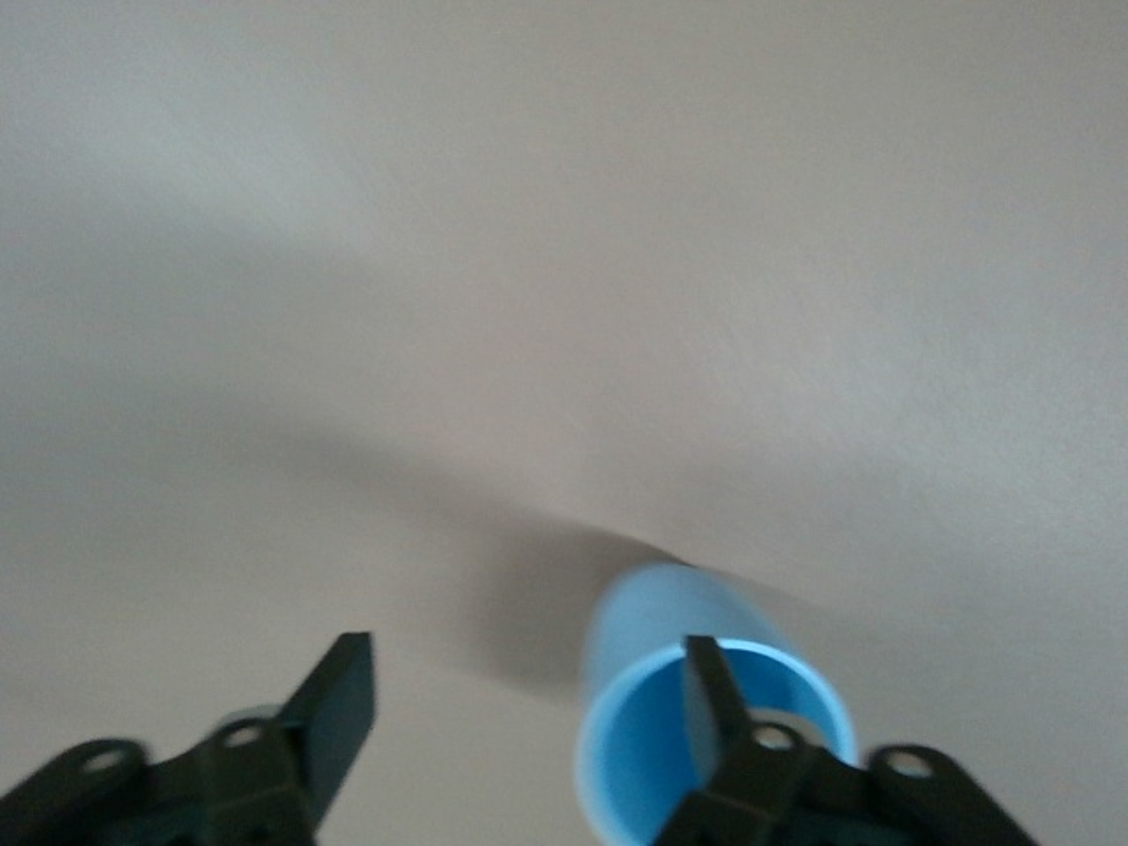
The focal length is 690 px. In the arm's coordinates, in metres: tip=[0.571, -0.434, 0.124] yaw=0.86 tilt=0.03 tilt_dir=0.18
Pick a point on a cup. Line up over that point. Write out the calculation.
Cup: pixel (637, 771)
Spot straight below the gripper: (537, 546)
Offset right in the image ≈ 0.032 m
Offset up in the image ≈ -0.049 m
Image right, in the arm's axes = (cos(yaw), sin(yaw)) = (cos(0.86), sin(0.86)) = (0.652, 0.758)
Image up, in the arm's axes = (-sin(yaw), cos(yaw)) = (-0.758, 0.652)
Move = offset right · image right + offset up · image up = 0.032 · (0.652, 0.758) + (-0.049) · (-0.758, 0.652) = (0.058, -0.008) m
Goal = tip + move = (0.571, -0.434) + (0.058, -0.008) = (0.629, -0.442) m
Length of the move = √(0.058² + (-0.008)²) = 0.059 m
Lined up before the move (within 0.02 m)? 0.059 ≥ 0.02, so no
